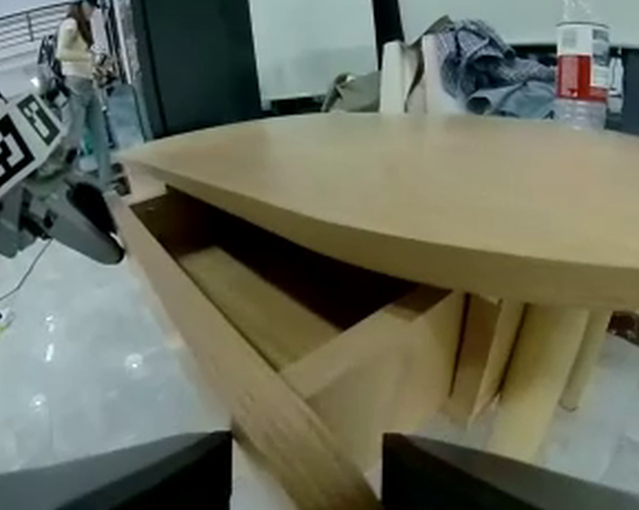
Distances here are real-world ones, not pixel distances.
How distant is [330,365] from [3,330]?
1276mm

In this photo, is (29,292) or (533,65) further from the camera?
(29,292)

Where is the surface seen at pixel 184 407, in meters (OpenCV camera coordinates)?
(-0.262, 0.296, 0.584)

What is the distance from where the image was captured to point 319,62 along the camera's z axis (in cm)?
138.9

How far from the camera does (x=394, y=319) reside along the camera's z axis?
116 mm

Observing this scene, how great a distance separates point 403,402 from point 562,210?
105mm

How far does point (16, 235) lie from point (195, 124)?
907 mm

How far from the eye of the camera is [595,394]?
503 millimetres

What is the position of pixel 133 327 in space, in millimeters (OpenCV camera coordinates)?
(-506, 196, 825)

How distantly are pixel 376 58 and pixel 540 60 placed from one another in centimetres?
58.3

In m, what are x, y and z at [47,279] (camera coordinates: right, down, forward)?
(-1.101, 0.088, 1.124)

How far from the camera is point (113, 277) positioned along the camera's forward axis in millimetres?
1096

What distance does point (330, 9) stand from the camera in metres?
1.22

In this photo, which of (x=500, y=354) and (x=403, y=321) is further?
(x=500, y=354)

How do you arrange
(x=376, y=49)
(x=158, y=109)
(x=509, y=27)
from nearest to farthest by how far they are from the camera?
(x=509, y=27)
(x=158, y=109)
(x=376, y=49)

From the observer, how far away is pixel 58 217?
0.27m

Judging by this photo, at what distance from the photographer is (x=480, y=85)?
72.7 centimetres

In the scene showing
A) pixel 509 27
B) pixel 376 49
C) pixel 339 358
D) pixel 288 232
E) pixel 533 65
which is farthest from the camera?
pixel 376 49

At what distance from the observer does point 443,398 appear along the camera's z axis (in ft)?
0.53

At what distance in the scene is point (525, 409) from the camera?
171mm

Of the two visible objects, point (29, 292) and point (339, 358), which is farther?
point (29, 292)

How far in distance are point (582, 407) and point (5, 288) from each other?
74.42 inches

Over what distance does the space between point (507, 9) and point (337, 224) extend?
1075 millimetres
